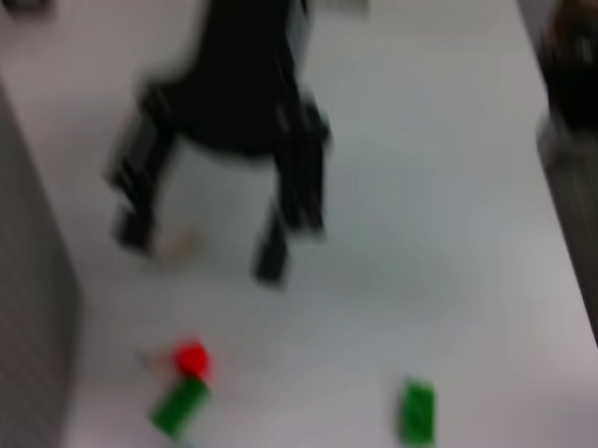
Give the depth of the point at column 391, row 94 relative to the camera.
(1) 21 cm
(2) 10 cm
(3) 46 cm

(3)

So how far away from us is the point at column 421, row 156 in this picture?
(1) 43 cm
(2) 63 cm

(1)

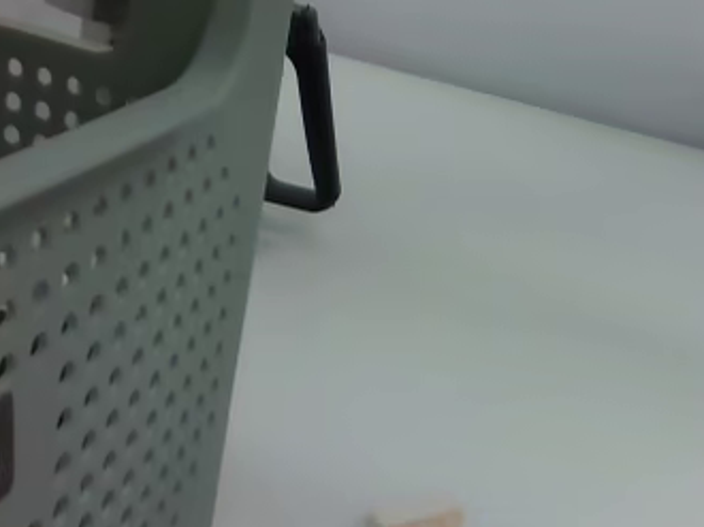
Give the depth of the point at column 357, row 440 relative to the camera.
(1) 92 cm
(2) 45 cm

(2)

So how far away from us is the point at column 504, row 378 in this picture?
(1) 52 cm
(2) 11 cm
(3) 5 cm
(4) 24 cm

(1)

